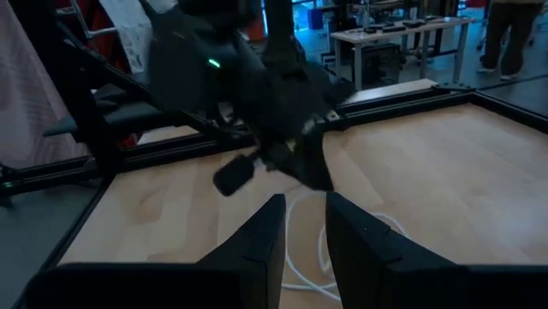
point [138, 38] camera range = 1.981 meters.
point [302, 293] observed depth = 0.266 meters.
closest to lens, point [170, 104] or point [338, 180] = Point [170, 104].
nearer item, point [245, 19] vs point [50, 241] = Point [245, 19].
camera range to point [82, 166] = 0.541 meters.
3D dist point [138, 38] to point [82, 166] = 1.793 meters.
